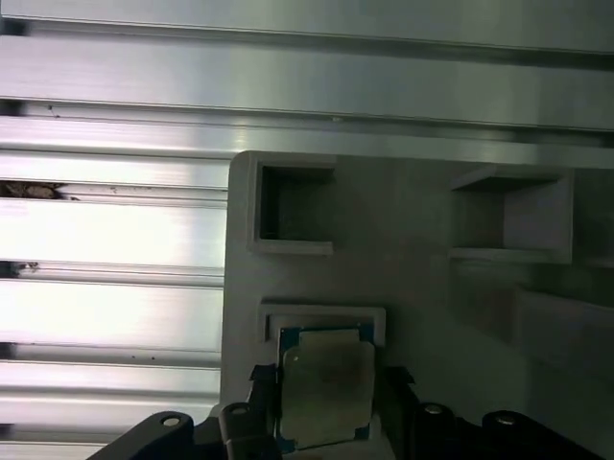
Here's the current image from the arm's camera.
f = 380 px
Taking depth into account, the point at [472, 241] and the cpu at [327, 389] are 9.8 cm apart.
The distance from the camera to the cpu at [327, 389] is 15.5 cm.
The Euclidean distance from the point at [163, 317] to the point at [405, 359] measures 11.9 cm.
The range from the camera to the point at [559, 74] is 19.1 cm.
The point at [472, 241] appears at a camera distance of 18.3 cm.
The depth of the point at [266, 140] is 18.7 cm.
